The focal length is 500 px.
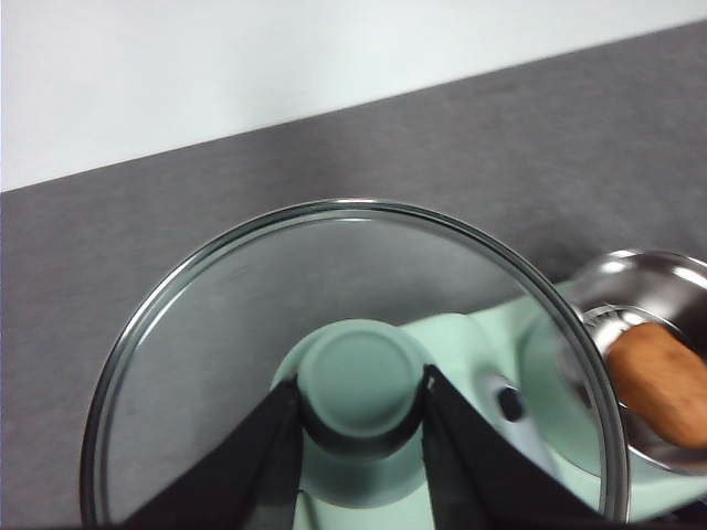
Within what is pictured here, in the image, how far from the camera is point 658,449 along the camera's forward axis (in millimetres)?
336

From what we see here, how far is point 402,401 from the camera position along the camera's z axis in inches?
4.24

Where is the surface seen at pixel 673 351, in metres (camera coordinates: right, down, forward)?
(0.208, 0.058, 0.337)

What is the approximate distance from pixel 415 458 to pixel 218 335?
0.377 m

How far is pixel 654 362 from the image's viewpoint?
0.334 meters

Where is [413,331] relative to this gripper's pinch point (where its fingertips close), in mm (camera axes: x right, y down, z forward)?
(41, 25, 286)

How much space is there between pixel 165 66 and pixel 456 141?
32.5cm

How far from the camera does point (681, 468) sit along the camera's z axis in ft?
1.012

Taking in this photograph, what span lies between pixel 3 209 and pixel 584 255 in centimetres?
62.5

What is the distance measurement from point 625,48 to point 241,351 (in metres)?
0.627

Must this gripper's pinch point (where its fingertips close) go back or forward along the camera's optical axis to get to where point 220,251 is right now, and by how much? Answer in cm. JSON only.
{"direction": "forward", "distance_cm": 4.8}

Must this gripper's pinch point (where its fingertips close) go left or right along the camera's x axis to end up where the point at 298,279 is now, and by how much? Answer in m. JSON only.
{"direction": "left", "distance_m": 0.059}

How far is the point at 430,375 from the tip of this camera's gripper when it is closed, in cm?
1.8

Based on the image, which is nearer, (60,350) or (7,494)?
(7,494)

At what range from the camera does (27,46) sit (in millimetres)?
431

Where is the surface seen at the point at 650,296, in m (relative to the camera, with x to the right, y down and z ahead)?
(0.220, 0.024, 0.385)

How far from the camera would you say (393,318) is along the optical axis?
1.475 feet

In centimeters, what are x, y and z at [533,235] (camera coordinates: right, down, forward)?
(18.3, -3.2, 53.9)

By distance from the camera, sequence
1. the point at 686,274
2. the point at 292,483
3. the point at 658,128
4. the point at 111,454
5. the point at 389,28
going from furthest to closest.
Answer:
the point at 658,128
the point at 389,28
the point at 686,274
the point at 111,454
the point at 292,483

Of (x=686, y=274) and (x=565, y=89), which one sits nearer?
(x=686, y=274)

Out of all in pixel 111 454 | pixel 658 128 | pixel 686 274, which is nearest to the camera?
pixel 111 454

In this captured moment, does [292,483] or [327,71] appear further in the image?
[327,71]

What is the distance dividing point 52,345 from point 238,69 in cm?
32.7

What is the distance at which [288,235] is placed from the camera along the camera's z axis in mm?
178

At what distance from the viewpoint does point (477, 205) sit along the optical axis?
0.555 m

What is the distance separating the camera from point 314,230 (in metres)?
0.179

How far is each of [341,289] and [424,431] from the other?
382 millimetres
